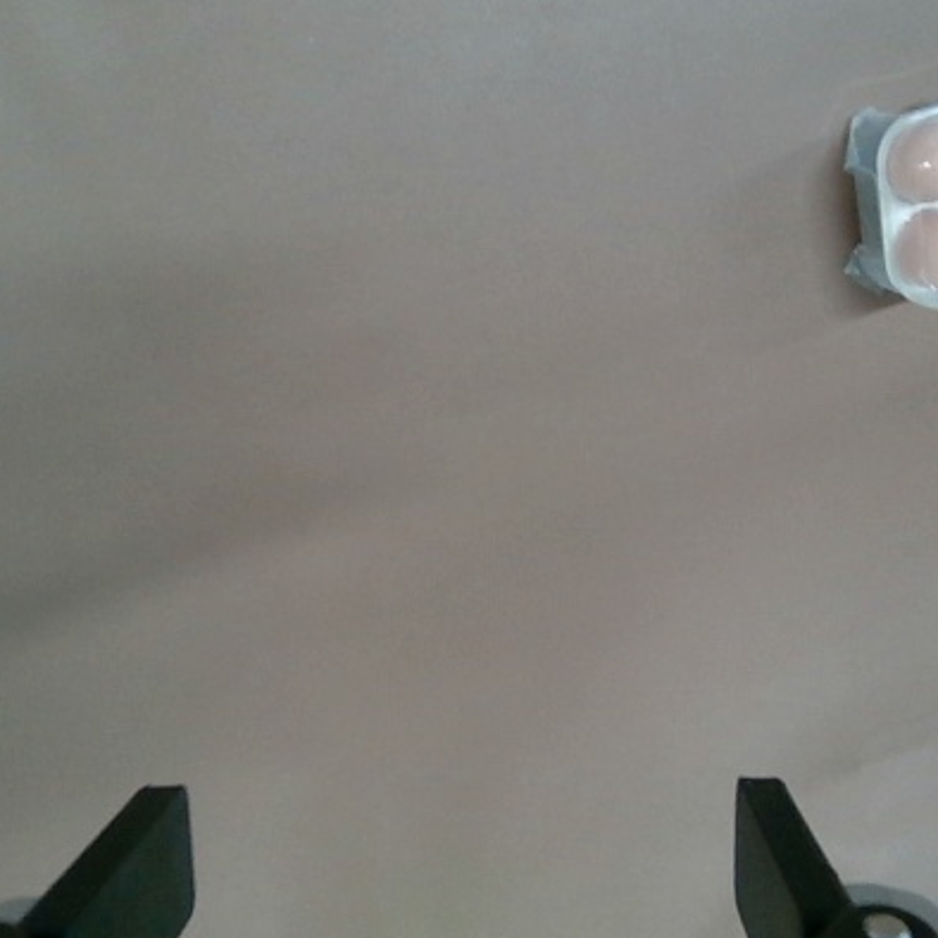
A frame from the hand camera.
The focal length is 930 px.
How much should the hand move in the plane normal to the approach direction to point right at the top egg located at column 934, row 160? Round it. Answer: Move the gripper 21 cm right and 18 cm up.
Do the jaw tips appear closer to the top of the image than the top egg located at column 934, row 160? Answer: No.
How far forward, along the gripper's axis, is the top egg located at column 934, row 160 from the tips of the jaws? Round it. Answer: About 31 cm along the axis.
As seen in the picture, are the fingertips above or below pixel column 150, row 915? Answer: In the picture, the fingertips are above pixel column 150, row 915.
